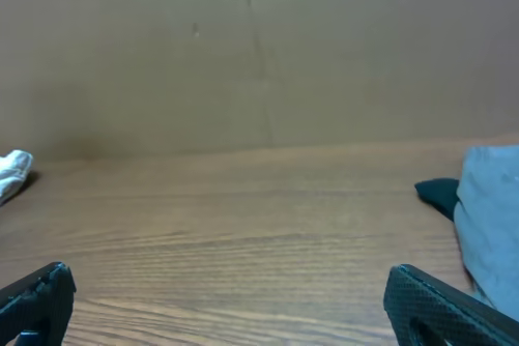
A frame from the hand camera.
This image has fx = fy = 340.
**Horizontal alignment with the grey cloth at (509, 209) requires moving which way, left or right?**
right

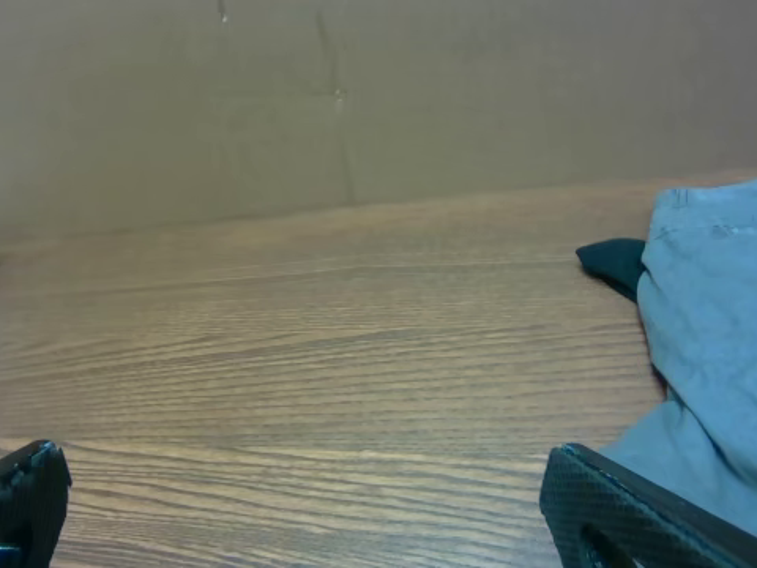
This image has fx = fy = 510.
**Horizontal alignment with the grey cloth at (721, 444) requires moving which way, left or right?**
right

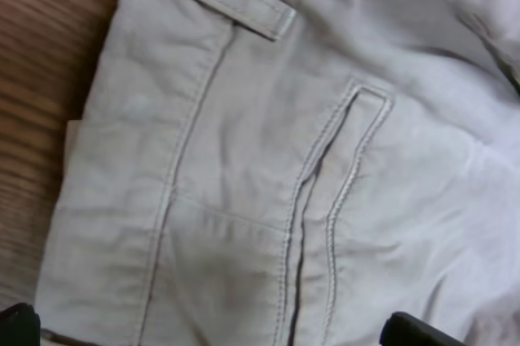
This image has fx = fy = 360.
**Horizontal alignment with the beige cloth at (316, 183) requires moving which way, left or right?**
right

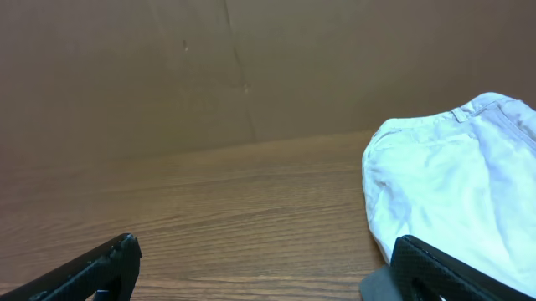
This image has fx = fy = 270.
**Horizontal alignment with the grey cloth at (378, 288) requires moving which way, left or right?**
right

